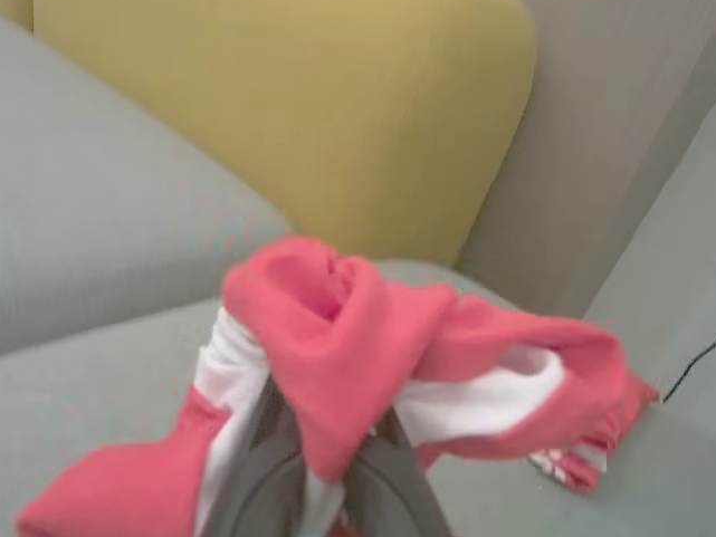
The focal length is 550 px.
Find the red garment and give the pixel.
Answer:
(337,326)

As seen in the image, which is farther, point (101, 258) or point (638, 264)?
point (638, 264)

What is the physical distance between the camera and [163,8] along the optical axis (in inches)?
35.70

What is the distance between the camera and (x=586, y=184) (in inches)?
32.31

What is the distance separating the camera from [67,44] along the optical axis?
1.140 meters

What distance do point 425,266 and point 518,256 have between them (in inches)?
9.46

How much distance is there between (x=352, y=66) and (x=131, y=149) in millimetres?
353

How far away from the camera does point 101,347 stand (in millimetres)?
403

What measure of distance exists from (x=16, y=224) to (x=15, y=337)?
141 millimetres

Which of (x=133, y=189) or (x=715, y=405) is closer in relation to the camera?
(x=133, y=189)

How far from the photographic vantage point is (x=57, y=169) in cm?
67.3

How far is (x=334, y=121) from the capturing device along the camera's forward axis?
0.723 metres

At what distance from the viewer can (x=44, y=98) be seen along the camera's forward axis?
893mm

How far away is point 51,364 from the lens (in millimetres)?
372

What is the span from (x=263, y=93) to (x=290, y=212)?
6.76 inches

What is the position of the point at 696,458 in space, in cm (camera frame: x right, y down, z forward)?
(29.9, 16.8, 48.1)

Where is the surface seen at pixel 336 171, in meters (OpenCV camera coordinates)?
(-0.029, -0.128, 0.737)

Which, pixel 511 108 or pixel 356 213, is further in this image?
pixel 511 108
